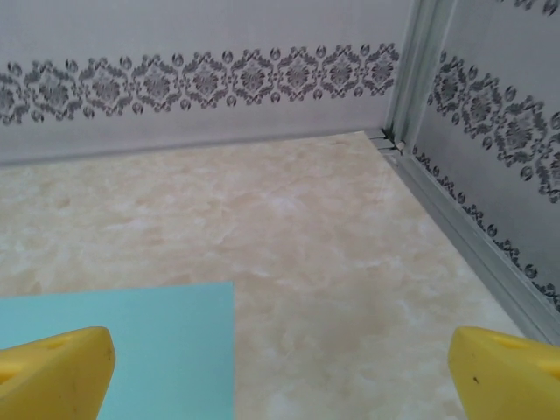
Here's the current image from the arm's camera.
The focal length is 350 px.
Prompt: If I'm the end effector, what's the offset to the paper at [132, 345] from my fingertips?
Response: Should be 10.4 centimeters left, 11.5 centimeters down and 10.7 centimeters forward.

Prompt: Distance the end effector must still advance to draw level with the metal rail at [464, 228]?
Response: Roughly 24.7 centimeters ahead of the tips.

Prompt: Can you confirm the metal rail at [464, 228] lies to the right of the end effector?
Response: yes

